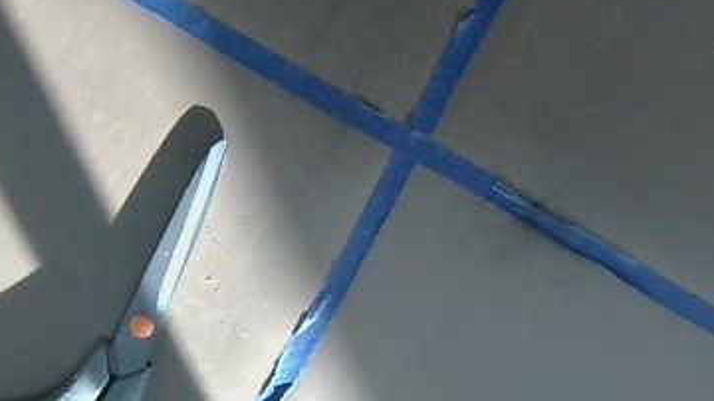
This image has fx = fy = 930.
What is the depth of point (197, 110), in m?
0.348
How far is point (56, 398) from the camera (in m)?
0.368
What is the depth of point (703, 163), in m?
0.357
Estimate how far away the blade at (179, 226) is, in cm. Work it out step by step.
Real size ≈ 9.6 cm
Opposite edges: (122, 373), (211, 148)
Size in pixels = √((211 − 122)² + (373 − 148)²) = 242 px
Depth = focal length × real size / size in pixels = 930 × 9.6 / 242 = 36.9 cm
